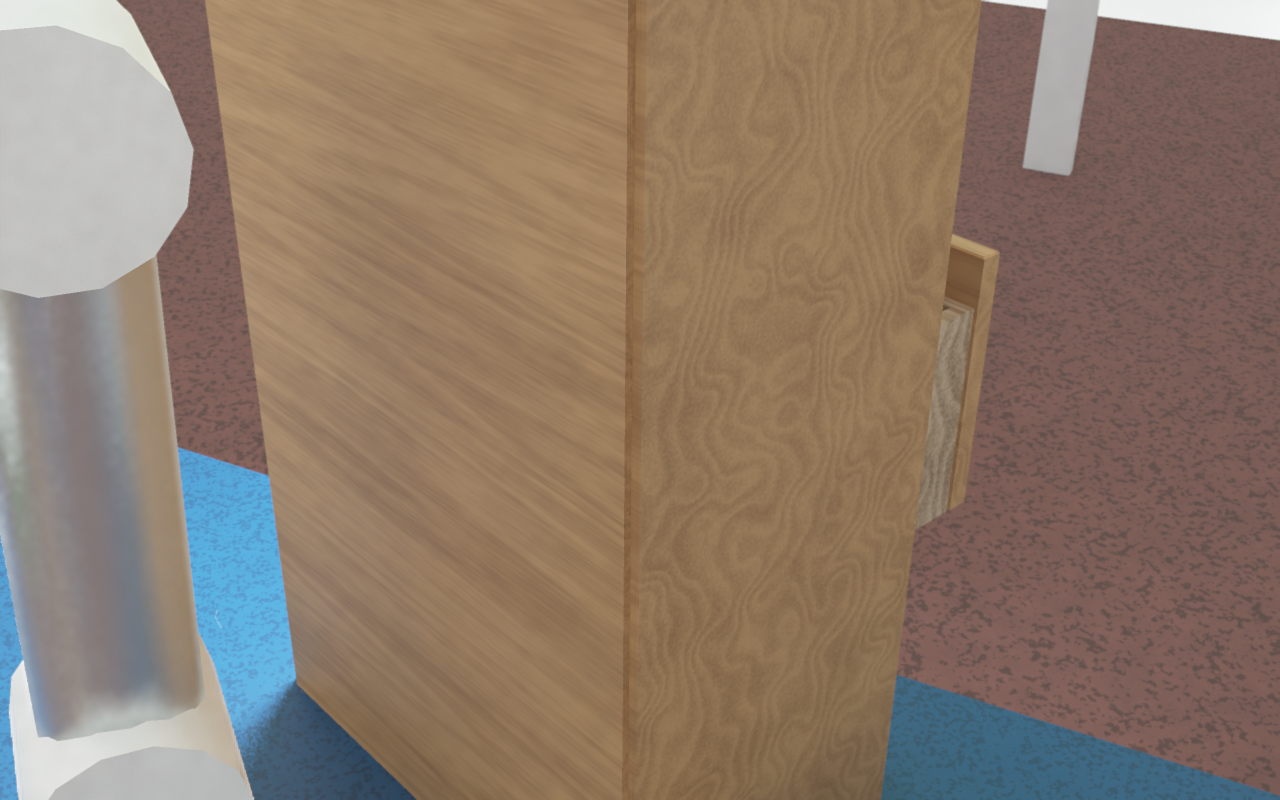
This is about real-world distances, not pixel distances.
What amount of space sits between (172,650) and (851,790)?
0.357 m

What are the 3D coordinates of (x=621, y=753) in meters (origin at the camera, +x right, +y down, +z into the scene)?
(-0.008, 0.150, 0.633)

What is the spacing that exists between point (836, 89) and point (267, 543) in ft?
2.018

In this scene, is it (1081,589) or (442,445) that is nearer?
(442,445)

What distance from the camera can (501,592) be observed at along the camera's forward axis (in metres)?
0.666

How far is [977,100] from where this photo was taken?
409.0 cm

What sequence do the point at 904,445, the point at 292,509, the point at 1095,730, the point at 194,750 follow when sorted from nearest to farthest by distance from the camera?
the point at 194,750 → the point at 904,445 → the point at 292,509 → the point at 1095,730

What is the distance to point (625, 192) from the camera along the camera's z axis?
50.6cm

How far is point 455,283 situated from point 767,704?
0.803 ft

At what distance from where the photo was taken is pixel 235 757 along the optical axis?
65.4 centimetres

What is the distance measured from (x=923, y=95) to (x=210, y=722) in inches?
16.02

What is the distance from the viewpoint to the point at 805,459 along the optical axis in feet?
2.073

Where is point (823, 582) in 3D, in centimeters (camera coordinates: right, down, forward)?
(8.4, 8.3, 68.0)

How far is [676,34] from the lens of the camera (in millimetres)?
486

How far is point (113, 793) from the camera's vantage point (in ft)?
2.044

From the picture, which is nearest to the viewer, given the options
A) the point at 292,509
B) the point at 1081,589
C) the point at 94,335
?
the point at 94,335

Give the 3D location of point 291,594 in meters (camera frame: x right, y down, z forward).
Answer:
(-0.201, 0.112, 0.858)

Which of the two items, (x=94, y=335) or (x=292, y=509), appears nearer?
(x=94, y=335)

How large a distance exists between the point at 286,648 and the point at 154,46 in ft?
12.817

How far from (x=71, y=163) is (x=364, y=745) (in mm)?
450

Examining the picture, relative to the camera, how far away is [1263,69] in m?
4.365

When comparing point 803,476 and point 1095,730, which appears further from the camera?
point 1095,730

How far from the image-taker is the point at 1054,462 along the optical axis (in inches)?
97.44
